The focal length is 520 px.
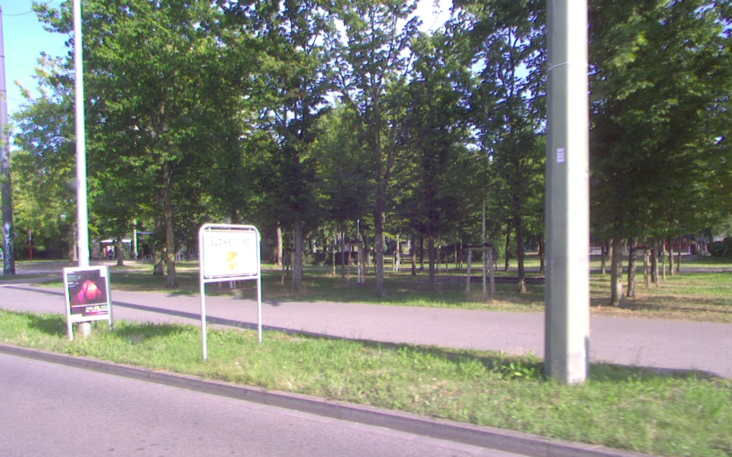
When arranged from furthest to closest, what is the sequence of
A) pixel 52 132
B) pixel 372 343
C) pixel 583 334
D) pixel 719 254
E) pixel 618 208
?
1. pixel 719 254
2. pixel 52 132
3. pixel 618 208
4. pixel 372 343
5. pixel 583 334

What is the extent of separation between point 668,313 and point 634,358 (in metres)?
4.18

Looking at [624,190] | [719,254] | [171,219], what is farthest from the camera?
[719,254]

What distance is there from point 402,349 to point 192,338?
3337 mm

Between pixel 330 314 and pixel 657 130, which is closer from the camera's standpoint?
pixel 657 130

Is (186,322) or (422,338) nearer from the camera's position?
(422,338)

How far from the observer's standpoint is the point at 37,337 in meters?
9.36

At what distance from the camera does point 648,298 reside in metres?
12.7

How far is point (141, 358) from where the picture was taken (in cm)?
721

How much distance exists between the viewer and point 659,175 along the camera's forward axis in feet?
31.2

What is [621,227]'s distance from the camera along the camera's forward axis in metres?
10.2

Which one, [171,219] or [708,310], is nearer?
[708,310]

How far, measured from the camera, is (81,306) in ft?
30.2

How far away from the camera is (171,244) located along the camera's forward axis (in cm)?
1918

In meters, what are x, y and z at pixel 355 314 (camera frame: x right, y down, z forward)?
(-0.19, 1.65, 10.37)

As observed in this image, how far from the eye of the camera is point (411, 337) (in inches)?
309

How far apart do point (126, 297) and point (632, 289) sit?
45.0 ft

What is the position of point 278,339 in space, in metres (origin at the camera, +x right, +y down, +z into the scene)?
(-1.31, 1.63, 7.95)

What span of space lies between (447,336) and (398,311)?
2749mm

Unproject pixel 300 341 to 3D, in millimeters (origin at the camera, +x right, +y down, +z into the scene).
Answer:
(-920, 1557, 7457)

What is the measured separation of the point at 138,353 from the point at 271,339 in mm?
1835

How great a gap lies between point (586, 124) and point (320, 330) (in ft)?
17.6

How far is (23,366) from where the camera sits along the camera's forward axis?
7.68 metres
